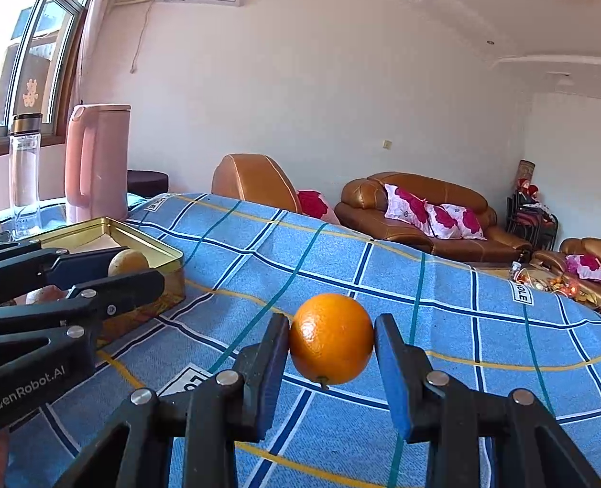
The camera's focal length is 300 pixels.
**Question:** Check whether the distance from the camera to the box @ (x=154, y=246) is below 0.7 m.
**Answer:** Yes.

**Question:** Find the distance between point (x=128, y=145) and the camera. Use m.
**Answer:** 2.13 m.

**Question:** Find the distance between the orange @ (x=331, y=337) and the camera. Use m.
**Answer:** 0.11 m.

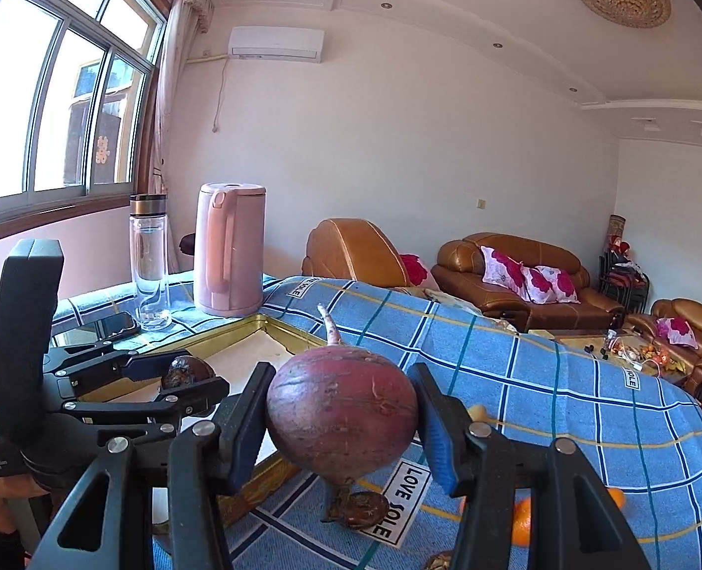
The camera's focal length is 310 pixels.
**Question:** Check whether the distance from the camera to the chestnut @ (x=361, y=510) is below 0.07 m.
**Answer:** No.

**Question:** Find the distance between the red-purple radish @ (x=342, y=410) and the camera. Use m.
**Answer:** 0.08 m.

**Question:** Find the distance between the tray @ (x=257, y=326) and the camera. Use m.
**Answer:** 0.42 m.

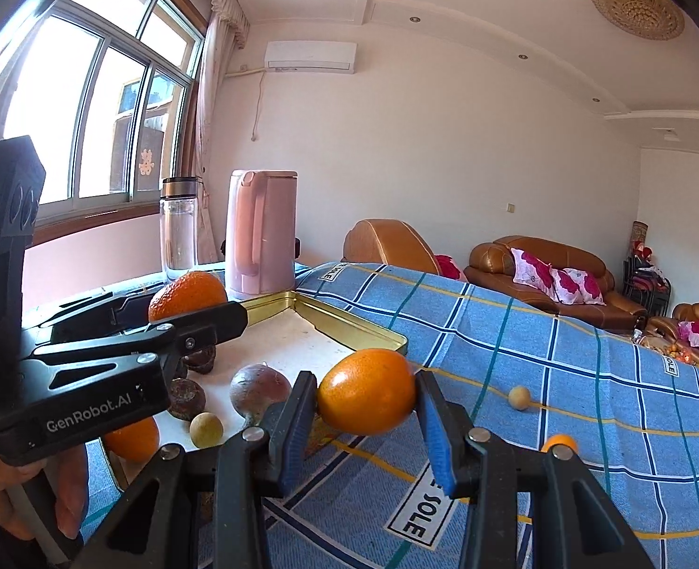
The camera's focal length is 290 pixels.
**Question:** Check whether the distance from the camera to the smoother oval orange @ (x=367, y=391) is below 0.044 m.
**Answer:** No.

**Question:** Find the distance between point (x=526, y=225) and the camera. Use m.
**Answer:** 2.58 m.

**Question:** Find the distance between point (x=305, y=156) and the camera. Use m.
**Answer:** 2.35 m.

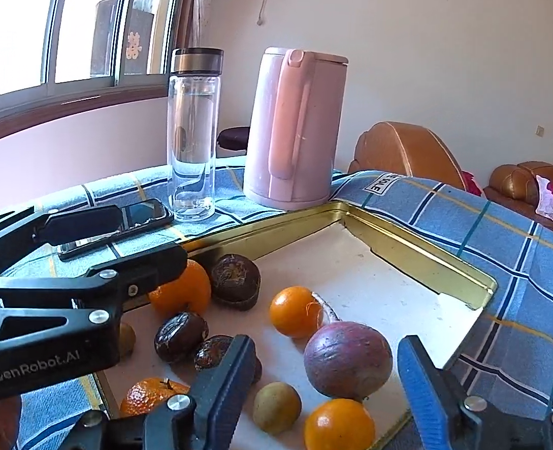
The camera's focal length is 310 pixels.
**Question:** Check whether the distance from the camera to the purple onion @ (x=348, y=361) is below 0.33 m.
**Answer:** Yes.

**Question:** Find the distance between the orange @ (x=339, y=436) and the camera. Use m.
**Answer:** 0.12 m.

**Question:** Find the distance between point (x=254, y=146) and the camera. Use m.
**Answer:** 0.45 m.

